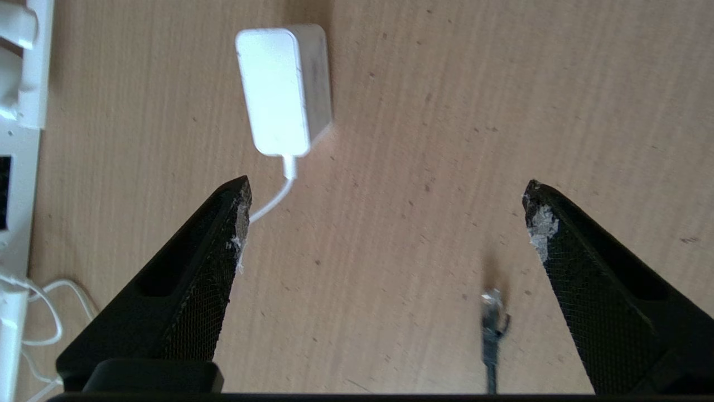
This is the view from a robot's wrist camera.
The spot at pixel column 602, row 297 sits 7.7cm from the camera.
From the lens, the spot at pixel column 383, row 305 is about 22.6cm away.
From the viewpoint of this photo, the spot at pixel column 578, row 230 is 8.7cm away.
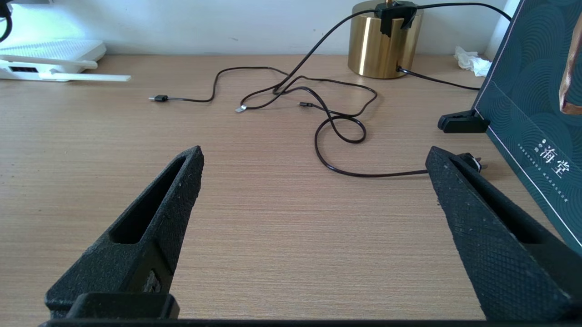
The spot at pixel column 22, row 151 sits 40.3cm from the camera.
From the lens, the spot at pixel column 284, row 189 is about 34.7cm away.
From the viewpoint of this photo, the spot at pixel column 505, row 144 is 38.7cm away.
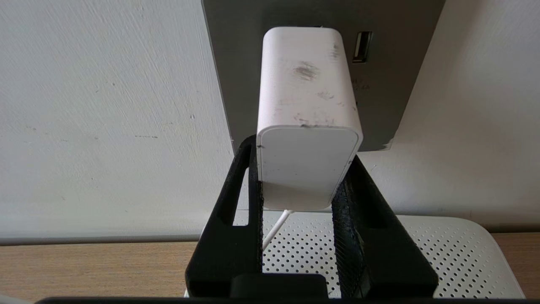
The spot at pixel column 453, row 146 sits 17.5cm from the camera.
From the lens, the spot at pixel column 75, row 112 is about 15.8cm away.
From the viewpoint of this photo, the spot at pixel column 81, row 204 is 22.8cm away.
